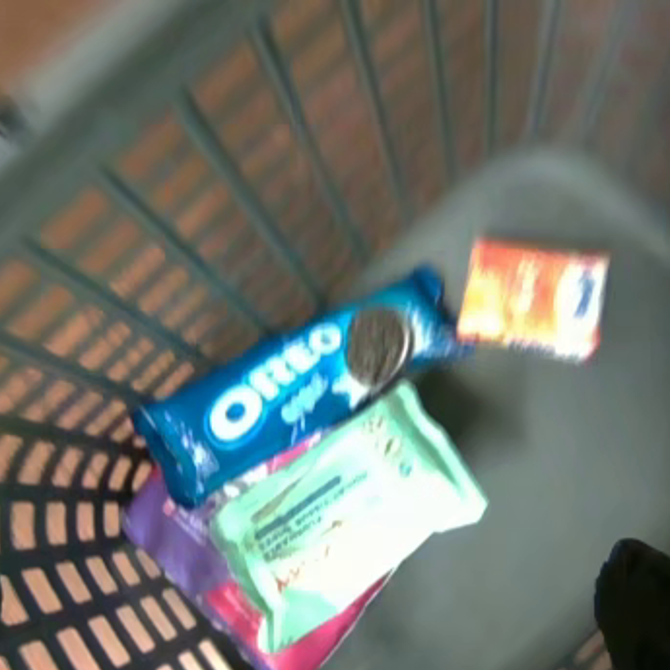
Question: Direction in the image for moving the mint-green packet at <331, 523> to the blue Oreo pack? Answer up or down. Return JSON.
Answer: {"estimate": "up"}

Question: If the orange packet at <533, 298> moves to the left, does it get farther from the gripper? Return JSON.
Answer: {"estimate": false}

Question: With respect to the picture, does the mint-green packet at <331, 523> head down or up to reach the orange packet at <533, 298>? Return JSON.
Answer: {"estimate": "up"}

